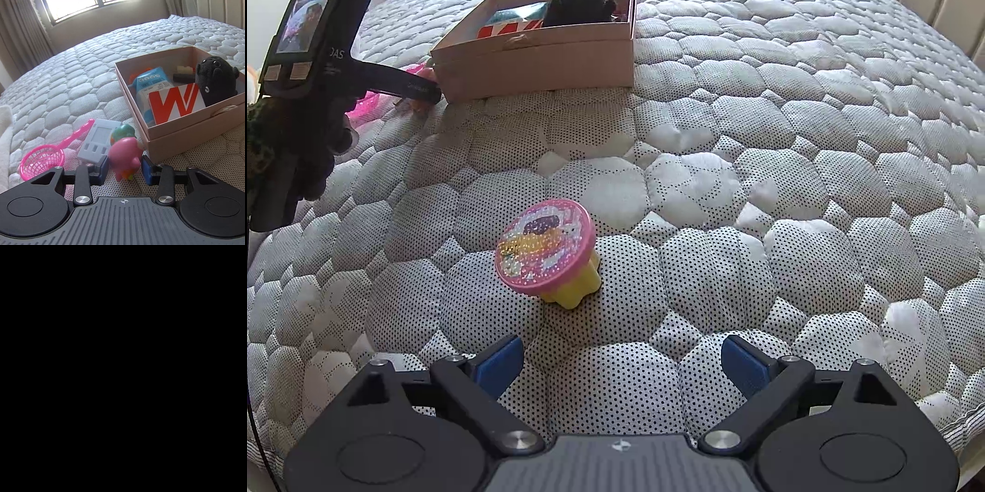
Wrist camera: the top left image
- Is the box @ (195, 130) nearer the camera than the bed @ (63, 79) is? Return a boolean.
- True
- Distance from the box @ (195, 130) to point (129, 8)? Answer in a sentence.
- The box @ (195, 130) lies at a distance from point (129, 8) of about 79.4 in.
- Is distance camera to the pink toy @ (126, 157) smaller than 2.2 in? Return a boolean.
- False
